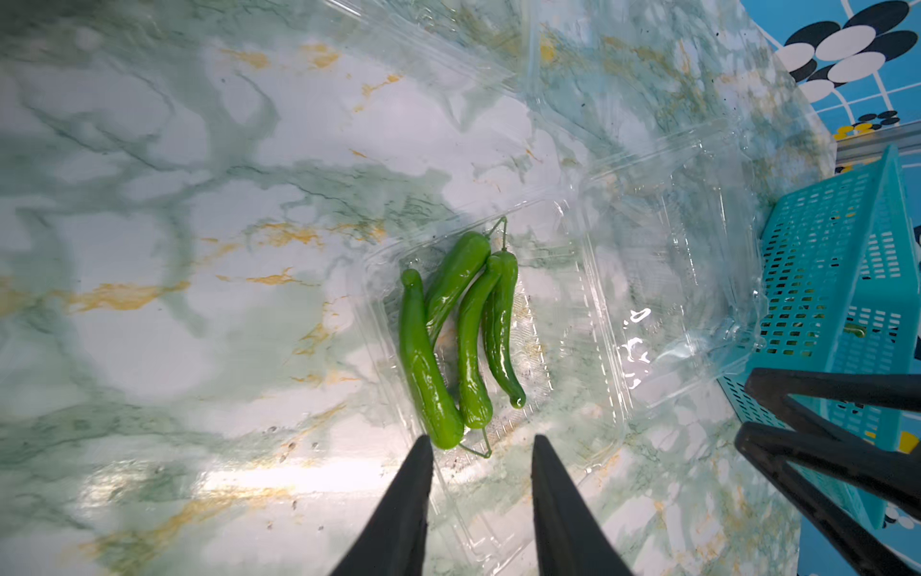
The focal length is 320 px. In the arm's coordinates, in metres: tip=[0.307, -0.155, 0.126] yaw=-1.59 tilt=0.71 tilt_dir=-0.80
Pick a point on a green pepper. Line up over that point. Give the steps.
Green pepper: pixel (436, 406)
Spot straight below the gripper: (376, 364)
Gap right in the image ≈ 0.028 m
Gap up in the image ≈ -0.021 m
Image right, in the arm's axes = (cos(yaw), sin(yaw)) = (cos(-1.59), sin(-1.59)) = (-0.019, -1.000)
Image up, in the arm's axes = (-sin(yaw), cos(yaw)) = (1.000, -0.019)
Move = gap right · image right + gap up · image up = 0.028 · (-0.019, -1.000) + (-0.021) · (1.000, -0.019) = (-0.022, -0.028) m
Target = tip + move = (0.307, -0.155) + (-0.022, -0.028) = (0.285, -0.183) m
Distance to move = √((-0.022)² + (-0.028)²) = 0.036 m
Lined up already (within 0.02 m)? 0.036 ≥ 0.02, so no
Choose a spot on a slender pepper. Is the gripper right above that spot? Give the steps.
Slender pepper: pixel (497, 313)
Spot straight below the gripper: (376, 364)
Gap right in the image ≈ 0.073 m
Gap up in the image ≈ 0.026 m
Image right, in the arm's axes = (cos(yaw), sin(yaw)) = (cos(-1.59), sin(-1.59)) = (-0.019, -1.000)
Image up, in the arm's axes = (-sin(yaw), cos(yaw)) = (1.000, -0.019)
Move = gap right · image right + gap up · image up = 0.073 · (-0.019, -1.000) + 0.026 · (1.000, -0.019) = (0.025, -0.073) m
Target = tip + move = (0.307, -0.155) + (0.025, -0.073) = (0.332, -0.228) m
Distance to move = √(0.025² + (-0.073)²) = 0.077 m
Lined up (within 0.02 m)? 0.077 ≥ 0.02, so no
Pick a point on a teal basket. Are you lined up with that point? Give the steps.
Teal basket: pixel (839, 322)
Spot straight below the gripper: (376, 364)
Gap right in the image ≈ 0.375 m
Gap up in the image ≈ 0.007 m
Image right, in the arm's axes = (cos(yaw), sin(yaw)) = (cos(-1.59), sin(-1.59)) = (-0.019, -1.000)
Image up, in the arm's axes = (-sin(yaw), cos(yaw)) = (1.000, -0.019)
Move = gap right · image right + gap up · image up = 0.375 · (-0.019, -1.000) + 0.007 · (1.000, -0.019) = (0.000, -0.375) m
Target = tip + move = (0.307, -0.155) + (0.000, -0.375) = (0.307, -0.530) m
Distance to move = √(0.000² + (-0.375)²) = 0.375 m
Lined up (within 0.02 m)? 0.375 ≥ 0.02, so no
